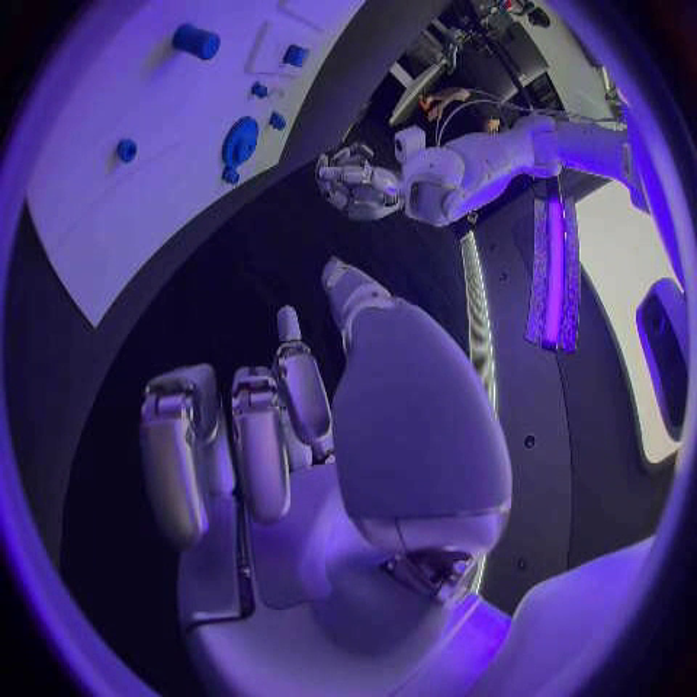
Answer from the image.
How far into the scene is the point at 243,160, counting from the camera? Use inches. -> Roughly 7.8 inches.
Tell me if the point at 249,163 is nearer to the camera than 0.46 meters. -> Yes.
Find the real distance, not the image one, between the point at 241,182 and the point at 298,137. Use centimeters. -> Roughly 17.0 centimeters.
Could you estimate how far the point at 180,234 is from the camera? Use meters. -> Roughly 0.204 meters.
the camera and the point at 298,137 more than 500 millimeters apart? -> No.
